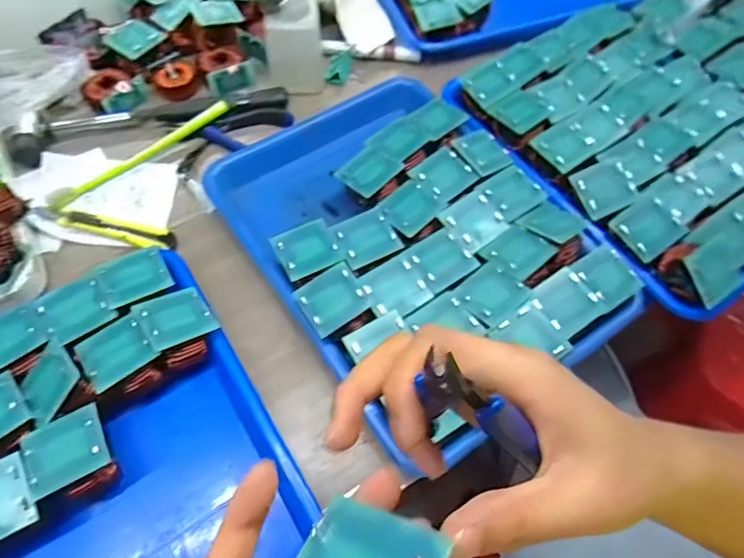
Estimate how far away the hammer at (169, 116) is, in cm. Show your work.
Edges: (8, 151), (291, 114)
Physical size parallel to the image plane ≈ 29.3 cm
Size in pixels = sqrt((291 - 8)^2 + (151 - 114)^2) = 285 px
Focal length ≈ 500 px
Distance = focal length * physical size / size in pixels = 500 * 29.3 / 285 = 51.4 cm
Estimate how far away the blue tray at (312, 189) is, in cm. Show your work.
Edges: (204, 172), (416, 477)
Physical size parallel to the image plane ≈ 32.3 cm
Size in pixels = sqrt((416 - 204)^2 + (477 - 172)^2) = 371 px
Distance = focal length * physical size / size in pixels = 500 * 32.3 / 371 = 43.5 cm
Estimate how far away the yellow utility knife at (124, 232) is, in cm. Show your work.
Edges: (56, 218), (177, 243)
Physical size parallel to the image plane ≈ 11.0 cm
Size in pixels = sqrt((177 - 56)^2 + (243 - 218)^2) = 124 px
Distance = focal length * physical size / size in pixels = 500 * 11.0 / 124 = 44.4 cm
